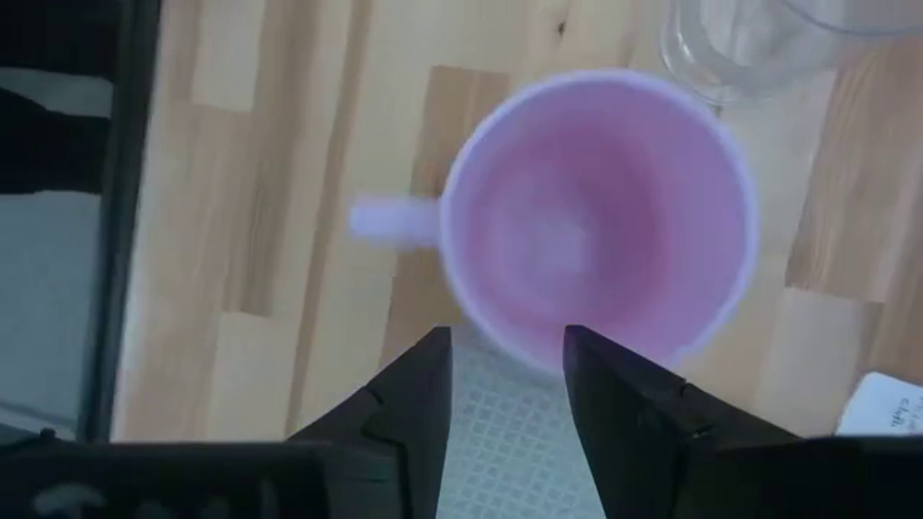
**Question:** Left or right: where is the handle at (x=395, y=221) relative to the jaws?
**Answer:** Left.

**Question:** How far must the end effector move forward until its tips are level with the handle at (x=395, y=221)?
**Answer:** 5in.

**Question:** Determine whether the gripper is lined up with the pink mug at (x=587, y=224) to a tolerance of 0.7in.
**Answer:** No.

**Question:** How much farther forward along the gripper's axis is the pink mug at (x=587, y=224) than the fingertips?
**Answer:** 4in.

